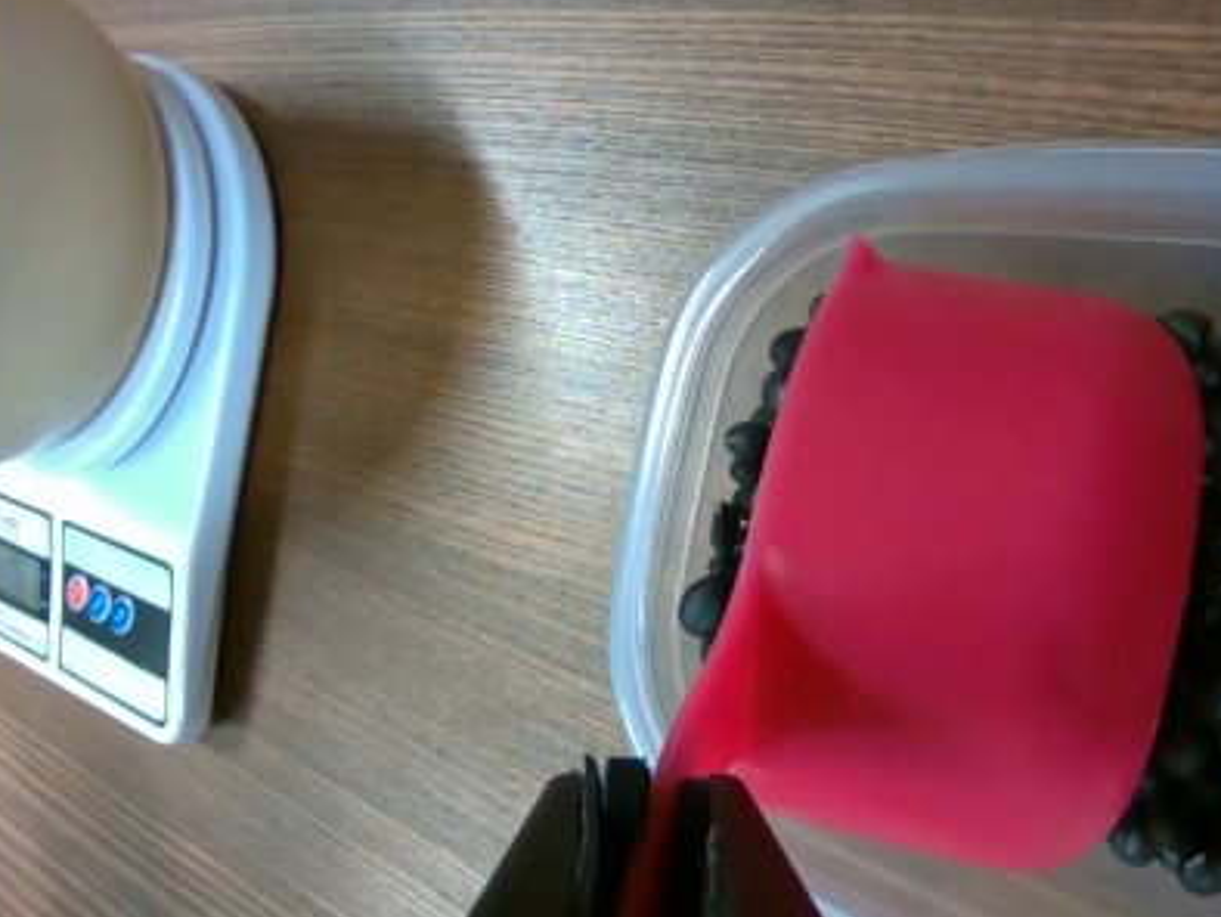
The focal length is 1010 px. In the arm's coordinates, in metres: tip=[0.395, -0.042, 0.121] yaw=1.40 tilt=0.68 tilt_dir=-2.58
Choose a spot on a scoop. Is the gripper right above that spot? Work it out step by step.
Scoop: pixel (925, 704)
Spot straight below the gripper: (647, 825)
Offset right in the image ~ 0.015 m
Offset up in the image ~ 0.006 m
Image right, in the arm's axes = (cos(yaw), sin(yaw)) = (cos(1.40), sin(1.40)) = (0.170, 0.985)
Image up, in the arm's axes = (-sin(yaw), cos(yaw)) = (-0.985, 0.170)
Move = offset right * image right + offset up * image up = 0.015 * (0.170, 0.985) + 0.006 * (-0.985, 0.170) = (-0.003, 0.016) m
New position = tip + move = (0.395, -0.042) + (-0.003, 0.016) = (0.392, -0.026) m
Distance to move = sqrt((-0.003)**2 + 0.016**2) = 0.016 m
Lined up (within 0.02 m)? 0.016 < 0.02, so yes
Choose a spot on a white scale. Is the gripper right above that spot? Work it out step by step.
White scale: pixel (91, 531)
Spot straight below the gripper: (647, 825)
Offset right in the image ~ -0.283 m
Offset up in the image ~ 0.024 m
Image right, in the arm's axes = (cos(yaw), sin(yaw)) = (cos(1.40), sin(1.40)) = (0.170, 0.985)
Image up, in the arm's axes = (-sin(yaw), cos(yaw)) = (-0.985, 0.170)
Move = offset right * image right + offset up * image up = -0.283 * (0.170, 0.985) + 0.024 * (-0.985, 0.170) = (-0.072, -0.275) m
New position = tip + move = (0.395, -0.042) + (-0.072, -0.275) = (0.323, -0.317) m
Distance to move = sqrt((-0.072)**2 + (-0.275)**2) = 0.284 m
Lined up (within 0.02 m)? 0.284 >= 0.02, so no
